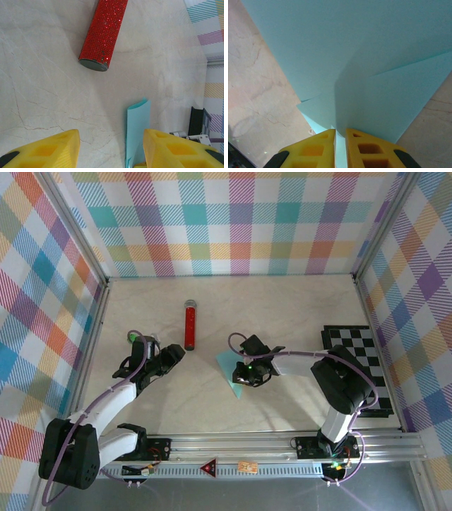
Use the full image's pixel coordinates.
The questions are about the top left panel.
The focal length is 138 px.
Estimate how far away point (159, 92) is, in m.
0.351
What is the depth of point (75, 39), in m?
0.179
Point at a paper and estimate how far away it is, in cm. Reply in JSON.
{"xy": [138, 122], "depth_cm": 28.3}
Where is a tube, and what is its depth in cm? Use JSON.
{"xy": [103, 31], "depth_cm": 16.7}
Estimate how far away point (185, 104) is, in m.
0.506
